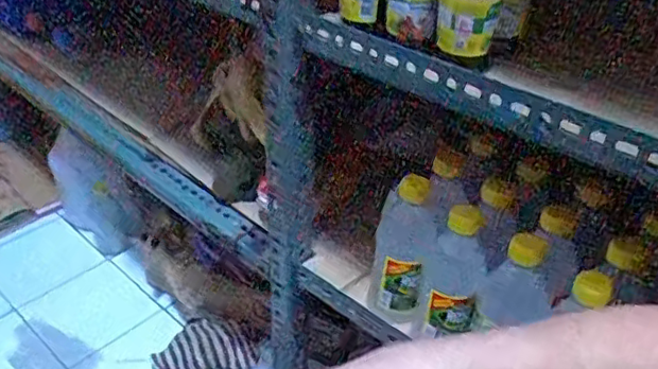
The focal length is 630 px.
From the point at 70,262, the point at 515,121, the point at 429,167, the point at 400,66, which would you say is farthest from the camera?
the point at 70,262

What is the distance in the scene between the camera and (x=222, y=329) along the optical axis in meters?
1.160

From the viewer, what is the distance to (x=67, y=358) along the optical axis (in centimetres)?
114.1

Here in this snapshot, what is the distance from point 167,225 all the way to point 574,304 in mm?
826

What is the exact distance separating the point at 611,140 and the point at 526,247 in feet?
0.553

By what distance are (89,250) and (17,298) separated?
0.169 metres

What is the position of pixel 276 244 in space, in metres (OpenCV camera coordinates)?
(-0.067, 0.077, 0.800)

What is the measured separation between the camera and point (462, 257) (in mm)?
616

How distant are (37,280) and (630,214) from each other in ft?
3.860

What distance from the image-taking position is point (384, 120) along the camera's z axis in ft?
1.873

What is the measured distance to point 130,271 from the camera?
4.284 ft

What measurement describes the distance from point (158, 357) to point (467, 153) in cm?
77.2

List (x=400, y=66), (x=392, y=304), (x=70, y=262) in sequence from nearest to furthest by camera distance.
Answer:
(x=400, y=66)
(x=392, y=304)
(x=70, y=262)

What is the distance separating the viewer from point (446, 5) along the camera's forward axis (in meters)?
0.472

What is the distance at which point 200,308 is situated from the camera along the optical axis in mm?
1186

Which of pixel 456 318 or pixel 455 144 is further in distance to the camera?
pixel 456 318

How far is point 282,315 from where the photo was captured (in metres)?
0.834

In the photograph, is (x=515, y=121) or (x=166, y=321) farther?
(x=166, y=321)

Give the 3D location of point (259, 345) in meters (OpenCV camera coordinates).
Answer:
(-0.127, 0.293, 1.143)

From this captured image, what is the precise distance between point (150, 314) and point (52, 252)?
29.8 centimetres

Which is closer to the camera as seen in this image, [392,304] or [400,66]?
[400,66]

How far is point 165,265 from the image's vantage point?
1.191 metres

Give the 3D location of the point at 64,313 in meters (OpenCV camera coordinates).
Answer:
(-0.520, 0.253, 1.231)
